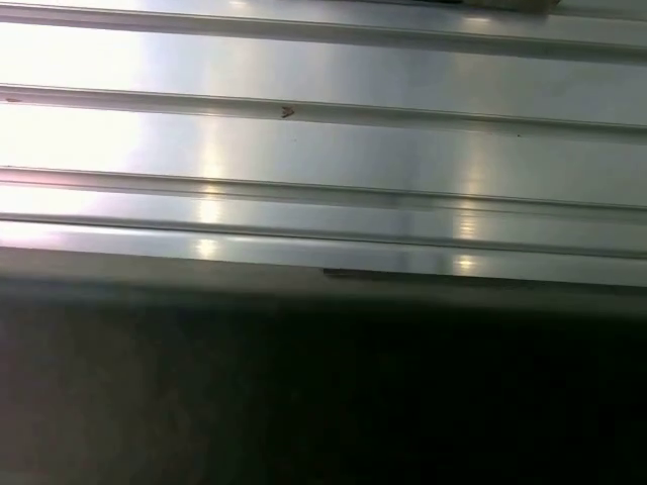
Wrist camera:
point column 561, row 230 camera range ... 204 millimeters
Euclidean distance point column 561, row 230 to point column 265, row 71 ... 170 millimeters
point column 487, row 68 camera distance ... 197 millimeters
line length point column 325, row 245 to point column 487, row 68 ... 119 millimeters
depth of point column 265, row 71 ... 196 millimeters
point column 135, row 65 camera distance ... 195 millimeters
